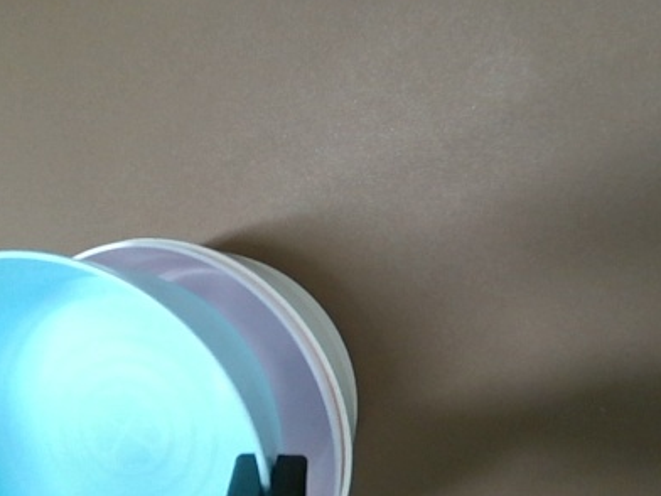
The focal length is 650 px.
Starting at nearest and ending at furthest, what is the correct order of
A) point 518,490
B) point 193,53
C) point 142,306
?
point 142,306 < point 518,490 < point 193,53

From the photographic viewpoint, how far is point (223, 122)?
0.769 ft

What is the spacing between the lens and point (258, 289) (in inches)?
7.97

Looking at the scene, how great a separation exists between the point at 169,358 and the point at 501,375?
0.10 metres

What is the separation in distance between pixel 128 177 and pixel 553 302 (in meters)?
0.16

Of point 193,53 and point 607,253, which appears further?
point 193,53

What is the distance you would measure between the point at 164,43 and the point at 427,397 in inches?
6.21

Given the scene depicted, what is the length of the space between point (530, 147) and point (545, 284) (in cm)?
4.2

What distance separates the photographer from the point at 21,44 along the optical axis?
260 mm

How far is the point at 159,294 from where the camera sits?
0.15 metres

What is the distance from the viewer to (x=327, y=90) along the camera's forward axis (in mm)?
220

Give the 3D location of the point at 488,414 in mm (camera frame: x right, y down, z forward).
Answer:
(52, 54, 213)

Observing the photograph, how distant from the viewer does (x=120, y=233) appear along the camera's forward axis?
25.3 centimetres

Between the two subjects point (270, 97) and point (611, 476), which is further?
point (270, 97)

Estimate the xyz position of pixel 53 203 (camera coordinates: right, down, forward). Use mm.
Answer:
(-112, -18, 262)

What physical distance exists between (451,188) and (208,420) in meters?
0.10

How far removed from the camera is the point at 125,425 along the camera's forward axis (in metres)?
0.19

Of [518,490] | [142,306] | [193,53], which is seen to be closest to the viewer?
[142,306]

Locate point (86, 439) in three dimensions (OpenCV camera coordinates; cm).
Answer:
(-7.4, 5.8, 19.6)

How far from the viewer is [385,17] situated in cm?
21.2

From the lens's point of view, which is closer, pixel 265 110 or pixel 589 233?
pixel 589 233

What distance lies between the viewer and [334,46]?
21.8cm

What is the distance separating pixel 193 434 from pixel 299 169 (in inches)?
3.72
